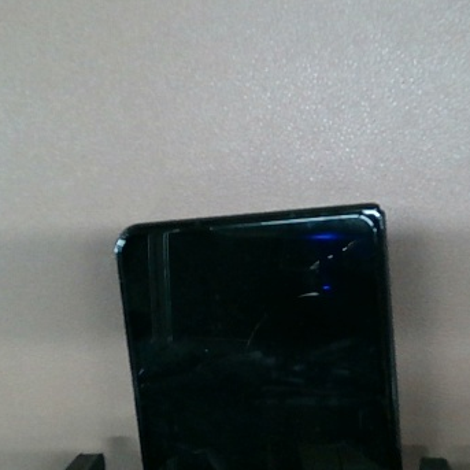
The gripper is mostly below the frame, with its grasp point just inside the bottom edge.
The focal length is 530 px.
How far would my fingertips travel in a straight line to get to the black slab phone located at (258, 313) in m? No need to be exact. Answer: 0.06 m, roughly.
